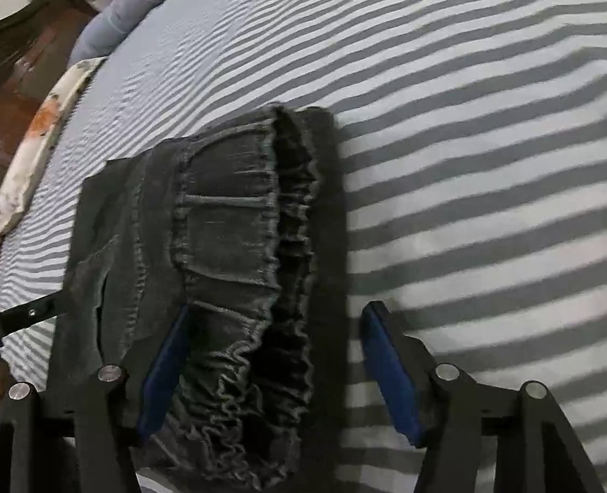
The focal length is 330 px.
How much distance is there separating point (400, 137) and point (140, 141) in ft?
0.87

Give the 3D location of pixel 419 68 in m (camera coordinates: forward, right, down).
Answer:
(0.137, 0.059, -0.085)

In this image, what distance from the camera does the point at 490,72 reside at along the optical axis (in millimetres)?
115

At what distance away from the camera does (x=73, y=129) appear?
2.050 feet

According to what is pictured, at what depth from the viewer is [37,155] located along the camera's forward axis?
66.9 centimetres

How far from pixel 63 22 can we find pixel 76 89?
0.94 meters

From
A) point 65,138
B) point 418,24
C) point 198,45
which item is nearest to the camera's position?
point 418,24

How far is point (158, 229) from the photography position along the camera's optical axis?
13.1 centimetres

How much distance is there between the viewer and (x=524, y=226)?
0.303ft

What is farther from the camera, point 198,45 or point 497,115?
point 198,45

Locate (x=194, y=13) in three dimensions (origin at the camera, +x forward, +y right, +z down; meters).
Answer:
(0.412, -0.169, -0.375)

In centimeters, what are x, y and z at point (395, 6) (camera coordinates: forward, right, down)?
(16.2, 6.2, -14.9)

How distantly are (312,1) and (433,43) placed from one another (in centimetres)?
13.8

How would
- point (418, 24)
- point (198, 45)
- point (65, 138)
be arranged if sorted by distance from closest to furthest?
1. point (418, 24)
2. point (198, 45)
3. point (65, 138)

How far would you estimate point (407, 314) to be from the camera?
0.11 meters

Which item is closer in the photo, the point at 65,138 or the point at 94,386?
the point at 94,386

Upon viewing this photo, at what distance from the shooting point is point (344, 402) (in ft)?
0.34

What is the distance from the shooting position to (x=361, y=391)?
4.21 inches

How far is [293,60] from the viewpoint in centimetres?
19.4

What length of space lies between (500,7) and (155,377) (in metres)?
0.22

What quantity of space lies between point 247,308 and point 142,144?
25.9 centimetres
